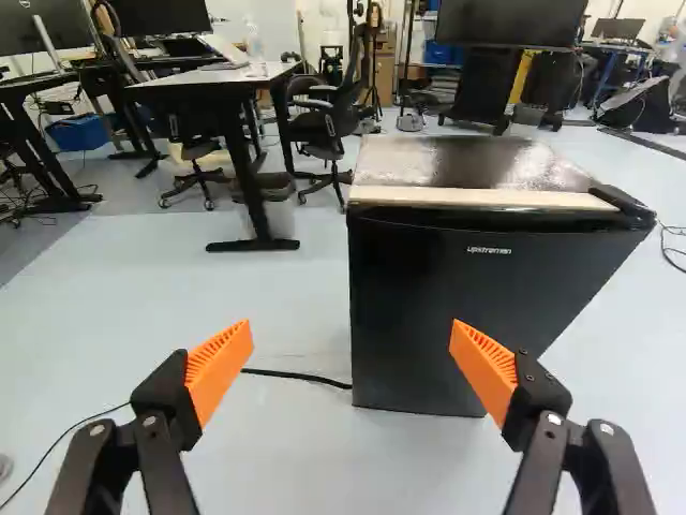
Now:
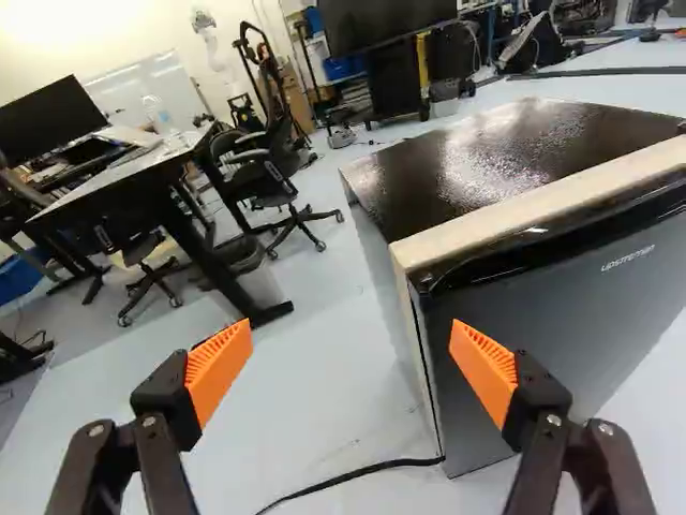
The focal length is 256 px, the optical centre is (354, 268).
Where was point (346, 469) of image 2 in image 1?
[281, 369]
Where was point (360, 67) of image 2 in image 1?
[459, 60]
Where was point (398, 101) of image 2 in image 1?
[479, 107]
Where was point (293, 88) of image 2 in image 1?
[387, 56]
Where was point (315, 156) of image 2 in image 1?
[379, 129]
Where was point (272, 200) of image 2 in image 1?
[320, 151]
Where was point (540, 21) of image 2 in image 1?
[657, 85]
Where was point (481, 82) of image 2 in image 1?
[571, 121]
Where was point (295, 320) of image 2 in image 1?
[296, 257]
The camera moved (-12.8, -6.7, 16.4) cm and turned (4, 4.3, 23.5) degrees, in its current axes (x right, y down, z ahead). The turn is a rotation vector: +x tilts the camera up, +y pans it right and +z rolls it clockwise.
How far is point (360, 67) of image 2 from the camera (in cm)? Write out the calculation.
In image 1: (459, 60)
Lens distortion: small
Without the rotation = (459, 60) rotated by (-4, -4.3, -23.5) degrees = (352, 72)
Shift in x = 352 − 360 = -8 px, too small to triangulate
Depth by eye ≈ 388.7 cm
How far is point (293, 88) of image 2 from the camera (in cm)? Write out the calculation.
In image 1: (387, 56)
Lens distortion: small
Without the rotation = (387, 56) rotated by (-4, -4.3, -23.5) degrees = (288, 91)
Shift in x = 288 − 293 = -5 px, too small to triangulate
Depth by eye ≈ 415.8 cm
